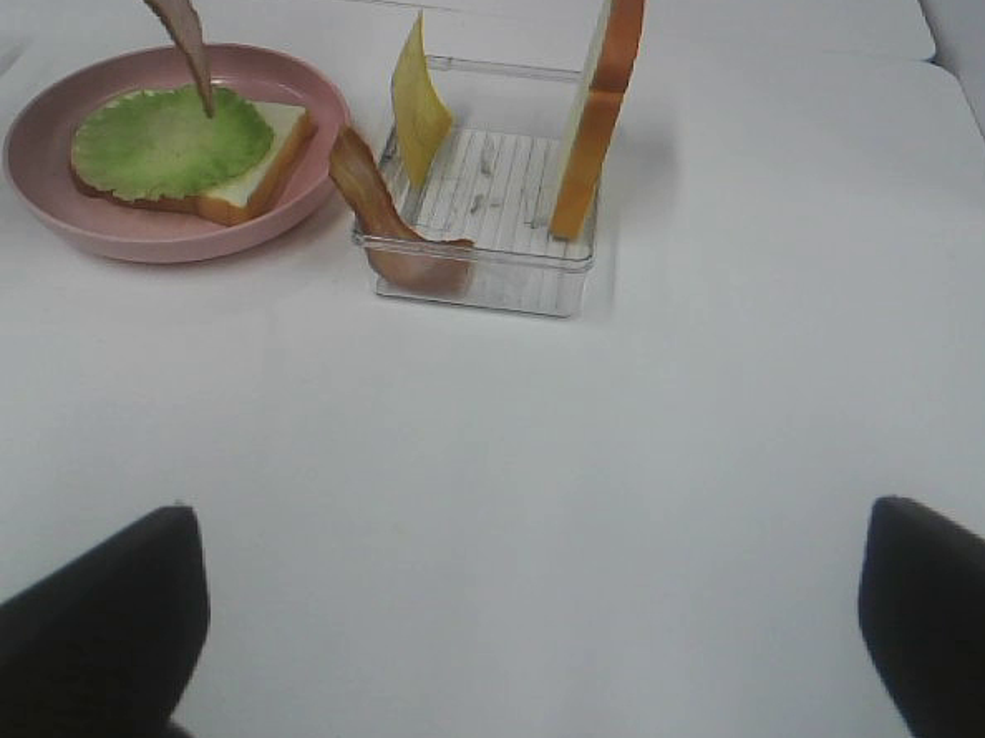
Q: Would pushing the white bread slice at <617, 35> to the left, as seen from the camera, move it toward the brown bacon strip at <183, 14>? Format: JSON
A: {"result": "yes"}
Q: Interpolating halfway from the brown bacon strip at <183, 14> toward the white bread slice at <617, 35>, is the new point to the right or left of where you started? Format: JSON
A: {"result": "right"}
